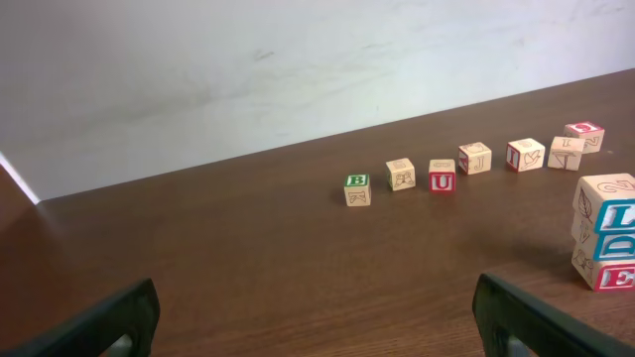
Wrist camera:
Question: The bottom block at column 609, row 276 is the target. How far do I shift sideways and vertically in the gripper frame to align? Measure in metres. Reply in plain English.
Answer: In the gripper's own frame, pointing the fingers straight at the bottom block at column 609, row 276 calls for a shift of 0.224 m right and 0.102 m down.

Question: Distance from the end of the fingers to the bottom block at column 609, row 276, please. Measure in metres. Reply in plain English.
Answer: The distance from the fingertips to the bottom block at column 609, row 276 is 0.273 m.

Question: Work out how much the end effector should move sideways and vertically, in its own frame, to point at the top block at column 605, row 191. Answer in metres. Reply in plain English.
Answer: To line the gripper up with the top block at column 605, row 191 in its own frame, it should move 0.200 m right and 0.033 m down.

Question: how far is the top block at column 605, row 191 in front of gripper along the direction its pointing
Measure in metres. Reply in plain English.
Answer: Measured along the approach axis, the fingertips are short of the top block at column 605, row 191 by 0.124 m.

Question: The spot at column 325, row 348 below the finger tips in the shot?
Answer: Yes.

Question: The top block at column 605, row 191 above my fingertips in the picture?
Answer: Yes.

